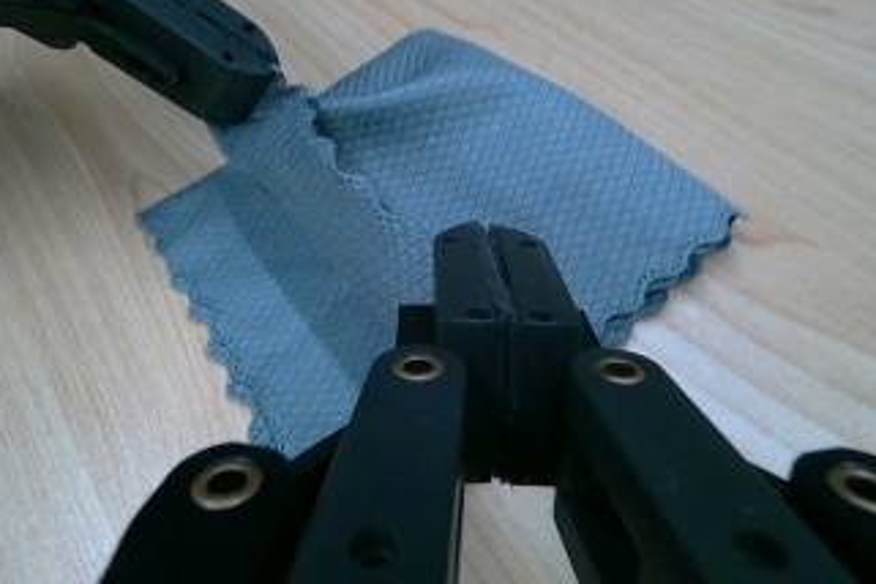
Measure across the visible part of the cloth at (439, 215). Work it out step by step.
Actual span ≈ 12.9 cm
Opposite edges: (193, 306), (641, 142)
Span in pixels = sqrt((641 - 193)^2 + (306 - 142)^2) = 477 px
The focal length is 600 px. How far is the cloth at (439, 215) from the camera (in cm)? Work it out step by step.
Depth = focal length * actual span / span in pixels = 600 * 12.9 / 477 = 16.2 cm
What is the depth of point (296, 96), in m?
0.154
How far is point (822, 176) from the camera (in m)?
0.168
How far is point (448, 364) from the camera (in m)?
0.069
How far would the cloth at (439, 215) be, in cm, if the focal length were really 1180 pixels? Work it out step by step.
Depth = focal length * actual span / span in pixels = 1180 * 12.9 / 477 = 31.9 cm
